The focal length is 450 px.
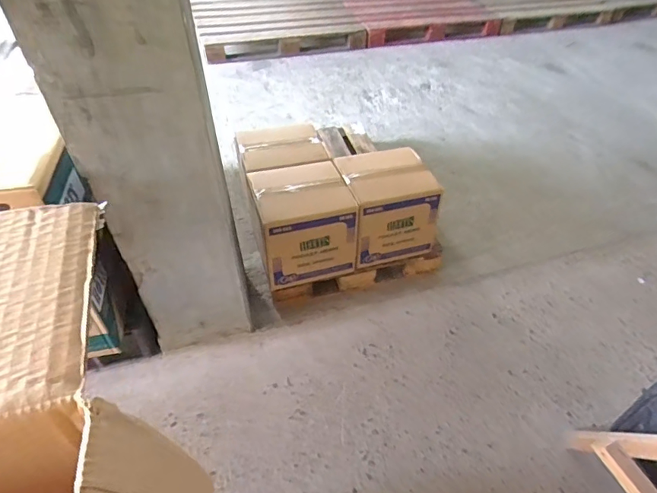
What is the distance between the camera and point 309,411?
1376mm

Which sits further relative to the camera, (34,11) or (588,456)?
(588,456)

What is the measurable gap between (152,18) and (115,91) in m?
0.166

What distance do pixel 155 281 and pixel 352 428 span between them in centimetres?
71.7

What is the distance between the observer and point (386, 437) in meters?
1.311

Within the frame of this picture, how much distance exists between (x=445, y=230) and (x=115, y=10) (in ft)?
5.170

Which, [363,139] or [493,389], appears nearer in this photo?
[493,389]

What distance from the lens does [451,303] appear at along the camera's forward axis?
5.384 feet

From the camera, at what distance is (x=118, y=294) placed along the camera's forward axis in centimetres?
138.0

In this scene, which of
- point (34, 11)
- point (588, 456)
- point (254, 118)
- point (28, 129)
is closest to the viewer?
point (34, 11)

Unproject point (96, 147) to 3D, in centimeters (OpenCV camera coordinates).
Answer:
(-48.5, -20.9, 97.8)

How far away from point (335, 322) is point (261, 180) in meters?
0.564

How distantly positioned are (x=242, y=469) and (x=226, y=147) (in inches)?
61.34

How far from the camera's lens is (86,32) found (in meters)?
0.820

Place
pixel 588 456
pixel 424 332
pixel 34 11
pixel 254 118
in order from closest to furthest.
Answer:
pixel 34 11 < pixel 588 456 < pixel 424 332 < pixel 254 118

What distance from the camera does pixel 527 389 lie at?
1407 millimetres

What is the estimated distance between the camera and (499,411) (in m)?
1.355

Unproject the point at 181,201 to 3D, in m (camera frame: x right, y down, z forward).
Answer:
(-0.362, -0.110, 1.135)

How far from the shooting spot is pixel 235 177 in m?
2.096

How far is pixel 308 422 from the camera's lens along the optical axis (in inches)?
53.27

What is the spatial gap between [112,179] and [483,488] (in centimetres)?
124.6

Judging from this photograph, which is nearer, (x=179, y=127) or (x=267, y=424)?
(x=179, y=127)

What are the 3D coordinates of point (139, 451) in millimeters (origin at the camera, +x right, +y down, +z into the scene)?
(-84, 92, 207)
